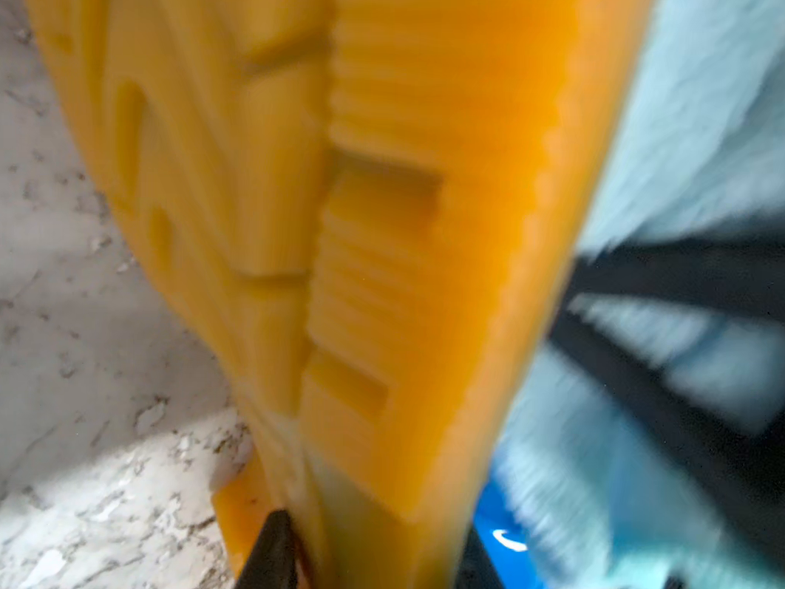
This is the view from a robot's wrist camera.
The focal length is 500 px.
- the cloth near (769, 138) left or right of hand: Right
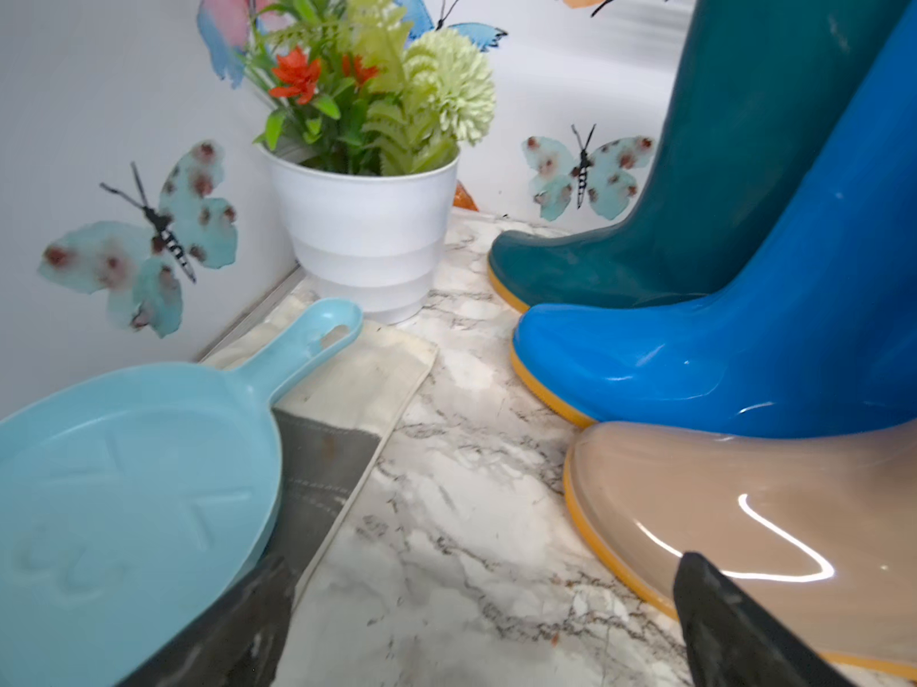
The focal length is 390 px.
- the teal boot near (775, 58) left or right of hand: Right
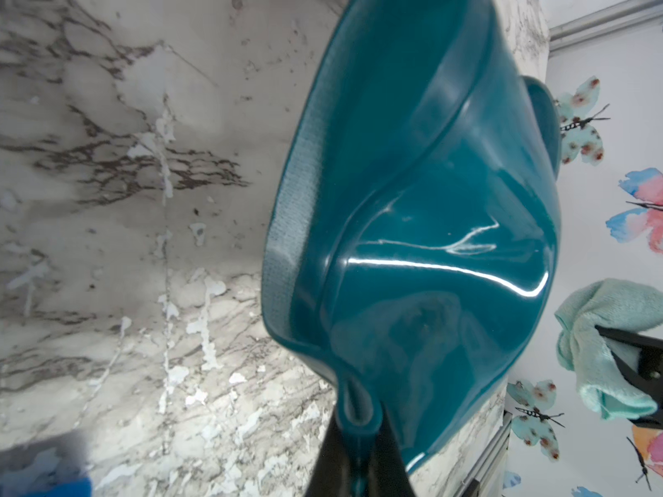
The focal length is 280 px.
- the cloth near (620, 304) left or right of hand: Right
